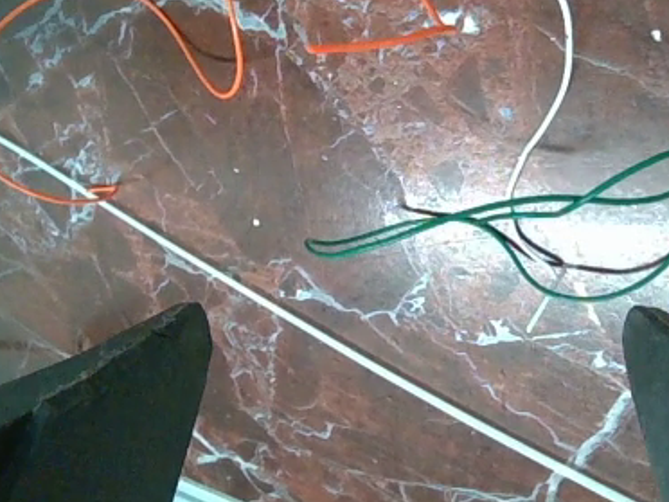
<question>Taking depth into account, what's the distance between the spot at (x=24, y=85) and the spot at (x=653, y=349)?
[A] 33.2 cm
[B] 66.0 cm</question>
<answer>[A] 33.2 cm</answer>
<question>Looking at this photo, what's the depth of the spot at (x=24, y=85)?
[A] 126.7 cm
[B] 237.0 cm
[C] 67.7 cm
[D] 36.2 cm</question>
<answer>[D] 36.2 cm</answer>
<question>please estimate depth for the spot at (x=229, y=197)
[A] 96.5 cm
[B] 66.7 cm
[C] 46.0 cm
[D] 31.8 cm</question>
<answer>[D] 31.8 cm</answer>
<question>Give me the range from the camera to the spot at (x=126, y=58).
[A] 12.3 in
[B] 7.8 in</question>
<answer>[A] 12.3 in</answer>
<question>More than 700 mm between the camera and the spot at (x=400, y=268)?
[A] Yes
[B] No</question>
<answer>[B] No</answer>
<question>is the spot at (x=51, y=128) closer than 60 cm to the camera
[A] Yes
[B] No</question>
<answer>[A] Yes</answer>
